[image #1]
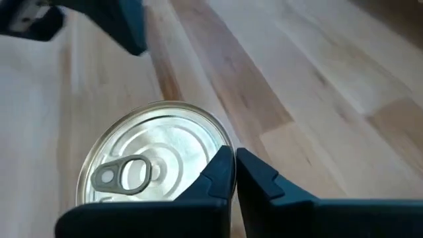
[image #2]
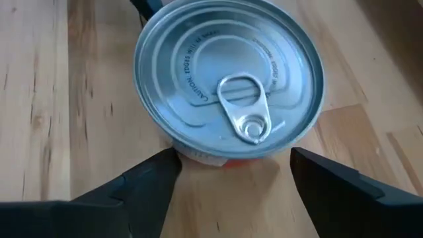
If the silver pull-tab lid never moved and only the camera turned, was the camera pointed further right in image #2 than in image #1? no
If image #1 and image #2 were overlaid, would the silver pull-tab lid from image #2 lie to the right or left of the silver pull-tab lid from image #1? right
